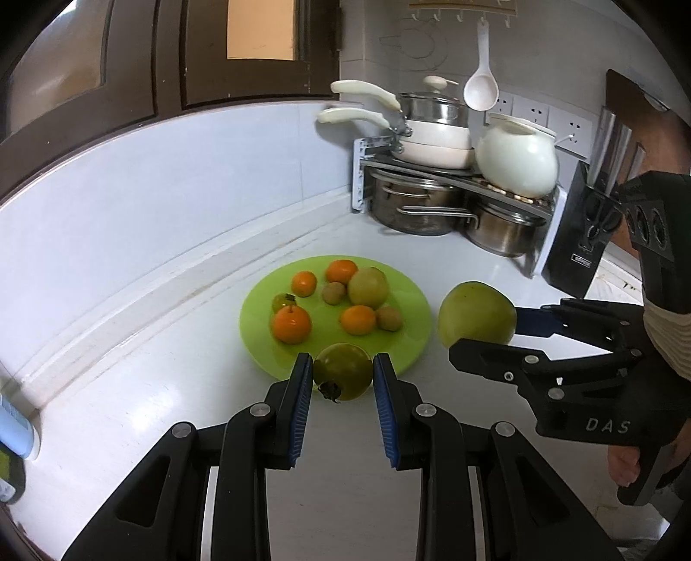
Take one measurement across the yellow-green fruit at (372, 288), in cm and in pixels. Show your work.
Real span ≈ 4.8 cm
Edge pixels: (348, 282), (389, 292)
Span in the image = √((389 − 348)² + (292 − 282)²) = 42 px
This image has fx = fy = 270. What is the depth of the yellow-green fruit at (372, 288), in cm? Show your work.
Depth = focal length × real span ÷ span in the image = 270 × 4.8 ÷ 42 = 30.9 cm
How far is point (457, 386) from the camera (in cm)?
23.7
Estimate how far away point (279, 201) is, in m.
0.424
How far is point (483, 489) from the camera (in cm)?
5.3
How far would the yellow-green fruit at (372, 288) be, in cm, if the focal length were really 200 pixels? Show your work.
Depth = focal length × real span ÷ span in the image = 200 × 4.8 ÷ 42 = 22.9 cm
